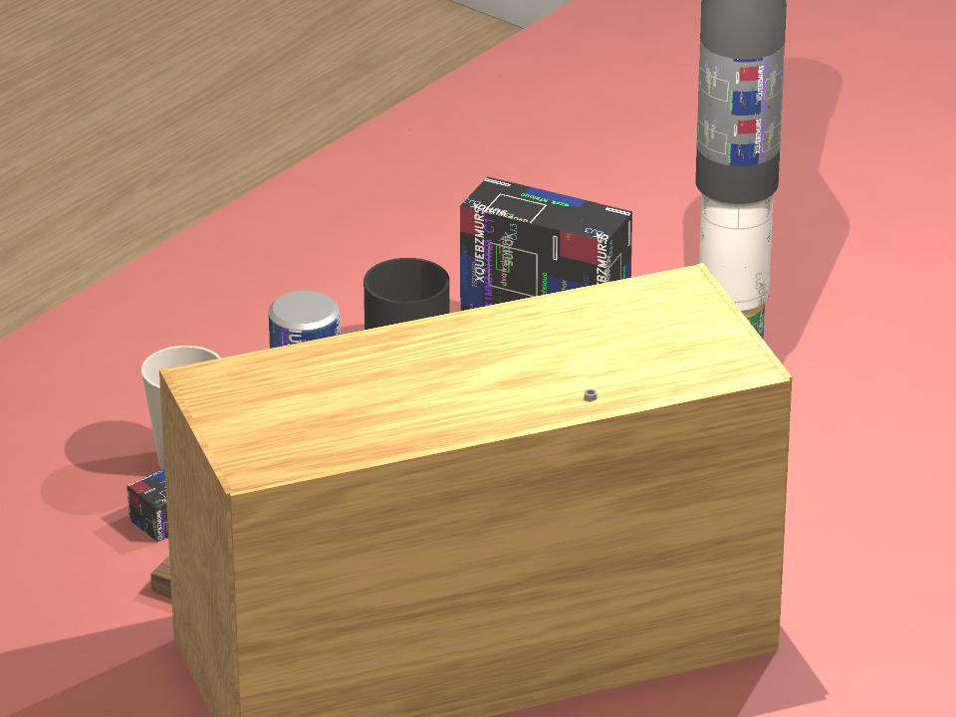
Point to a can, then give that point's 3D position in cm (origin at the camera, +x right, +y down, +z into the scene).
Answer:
(738,248), at (23.9, -10.1, 364.9)

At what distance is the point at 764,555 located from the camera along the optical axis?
11.146 feet

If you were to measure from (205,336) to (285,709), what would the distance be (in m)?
0.671

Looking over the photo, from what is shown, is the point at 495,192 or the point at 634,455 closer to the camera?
the point at 634,455

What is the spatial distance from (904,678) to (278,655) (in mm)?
556

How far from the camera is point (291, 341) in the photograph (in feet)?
12.093

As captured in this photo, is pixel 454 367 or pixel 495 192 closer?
pixel 454 367

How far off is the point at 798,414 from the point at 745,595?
0.392 m

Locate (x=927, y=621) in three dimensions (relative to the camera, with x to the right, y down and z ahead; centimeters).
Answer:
(39.5, 23.2, 349.5)

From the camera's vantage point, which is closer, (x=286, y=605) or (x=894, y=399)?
(x=286, y=605)

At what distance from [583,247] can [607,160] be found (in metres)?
0.527

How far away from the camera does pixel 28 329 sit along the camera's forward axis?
389.8 centimetres

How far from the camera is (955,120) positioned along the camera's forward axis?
13.904ft

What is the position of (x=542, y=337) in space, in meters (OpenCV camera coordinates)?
(0.054, -0.018, 3.363)

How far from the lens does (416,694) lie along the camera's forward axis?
3.344 meters

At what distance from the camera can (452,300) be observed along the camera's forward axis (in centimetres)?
394.0

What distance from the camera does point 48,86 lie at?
5.826m

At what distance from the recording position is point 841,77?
4.319 metres
